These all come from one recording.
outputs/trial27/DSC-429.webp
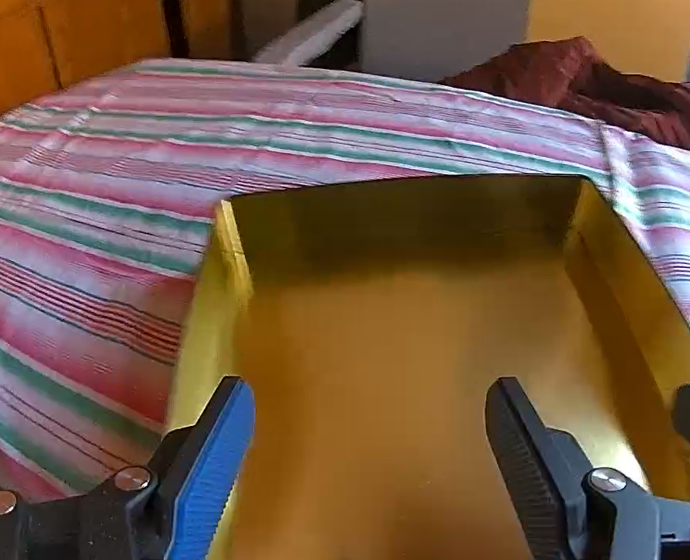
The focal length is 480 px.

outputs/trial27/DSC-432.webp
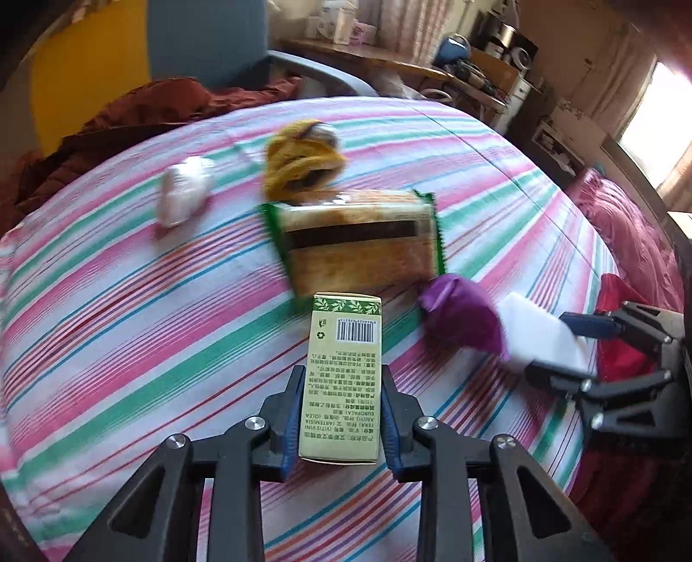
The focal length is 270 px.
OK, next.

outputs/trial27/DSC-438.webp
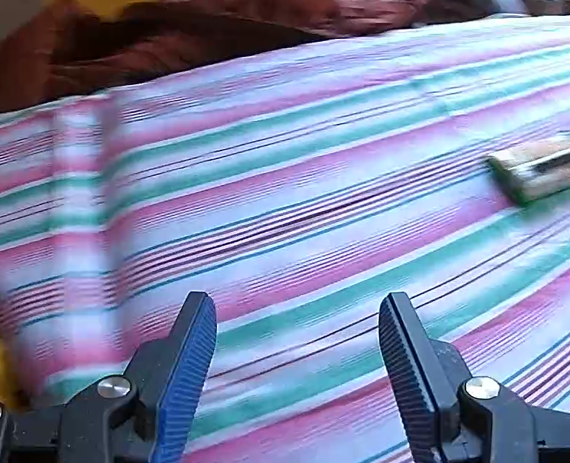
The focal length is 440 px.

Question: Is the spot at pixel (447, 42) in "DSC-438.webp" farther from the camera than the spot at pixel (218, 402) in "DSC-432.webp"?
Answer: yep

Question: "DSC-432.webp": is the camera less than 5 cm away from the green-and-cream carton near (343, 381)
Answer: nope

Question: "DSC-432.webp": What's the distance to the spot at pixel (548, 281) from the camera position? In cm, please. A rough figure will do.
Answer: 21 cm

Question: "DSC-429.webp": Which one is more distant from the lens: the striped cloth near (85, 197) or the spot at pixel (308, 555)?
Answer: the striped cloth near (85, 197)

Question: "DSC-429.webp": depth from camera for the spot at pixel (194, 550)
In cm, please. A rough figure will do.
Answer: 8 cm

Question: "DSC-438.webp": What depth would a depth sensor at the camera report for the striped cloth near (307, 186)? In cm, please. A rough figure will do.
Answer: 33 cm

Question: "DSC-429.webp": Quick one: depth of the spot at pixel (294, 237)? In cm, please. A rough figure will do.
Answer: 34 cm

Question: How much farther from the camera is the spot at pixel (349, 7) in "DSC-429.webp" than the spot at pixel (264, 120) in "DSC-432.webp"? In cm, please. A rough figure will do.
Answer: 68 cm

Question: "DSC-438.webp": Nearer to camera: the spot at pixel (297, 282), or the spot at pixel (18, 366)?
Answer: the spot at pixel (18, 366)

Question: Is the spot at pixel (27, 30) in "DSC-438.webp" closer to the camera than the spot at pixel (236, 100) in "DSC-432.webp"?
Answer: nope

